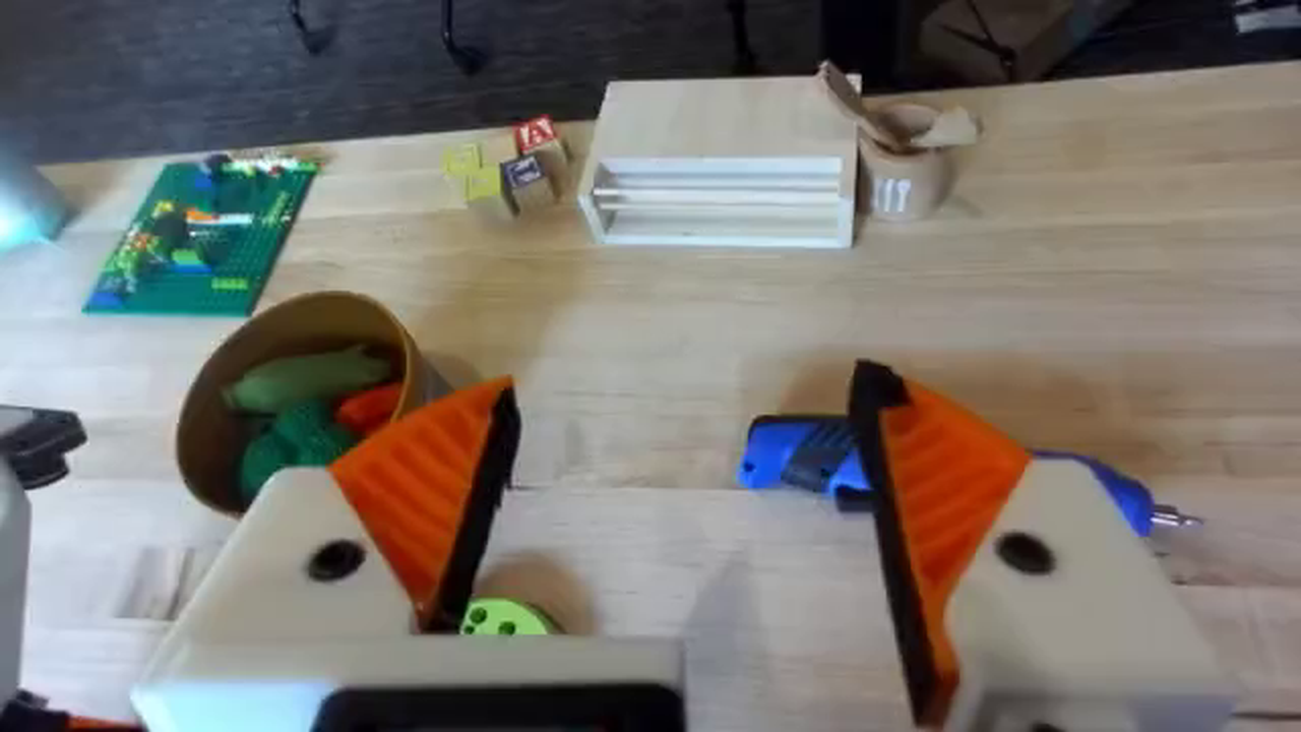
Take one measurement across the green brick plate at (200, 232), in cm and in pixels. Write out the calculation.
True size ≈ 12.5 cm
Edges: (138, 208), (271, 269)
Size in pixels = √((271 − 138)² + (269 − 208)²) = 146 px
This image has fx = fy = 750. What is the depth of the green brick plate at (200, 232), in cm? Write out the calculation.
Distance from the camera = focal length × true size ÷ size in pixels = 750 × 12.5 ÷ 146 = 64.2 cm
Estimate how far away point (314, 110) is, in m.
1.766
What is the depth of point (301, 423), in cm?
40.1
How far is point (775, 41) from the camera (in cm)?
160.4
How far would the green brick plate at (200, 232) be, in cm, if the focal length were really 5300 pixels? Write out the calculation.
Distance from the camera = focal length × true size ÷ size in pixels = 5300 × 12.5 ÷ 146 = 453.8 cm
